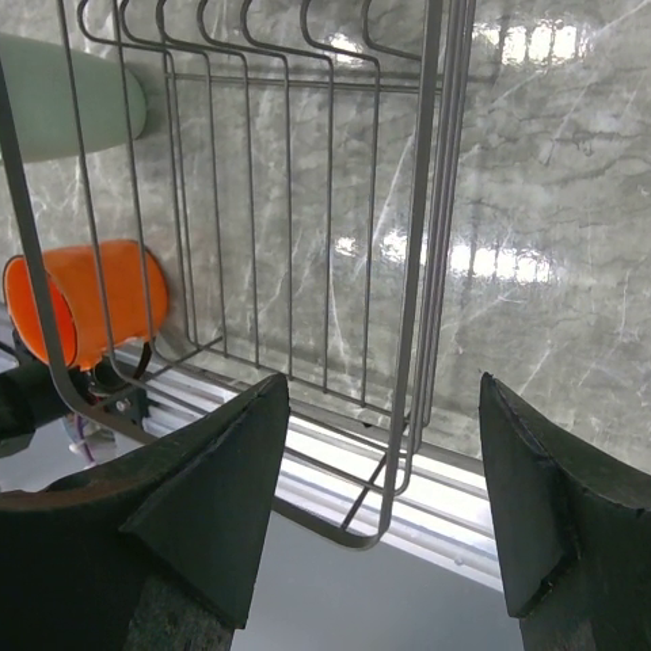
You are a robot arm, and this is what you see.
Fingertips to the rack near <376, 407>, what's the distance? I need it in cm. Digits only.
22.9
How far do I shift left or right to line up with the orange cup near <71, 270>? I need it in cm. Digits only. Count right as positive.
-23.4
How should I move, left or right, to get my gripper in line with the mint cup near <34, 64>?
left
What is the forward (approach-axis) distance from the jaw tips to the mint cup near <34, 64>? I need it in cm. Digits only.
23.5
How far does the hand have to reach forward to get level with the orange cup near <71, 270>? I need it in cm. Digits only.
19.0
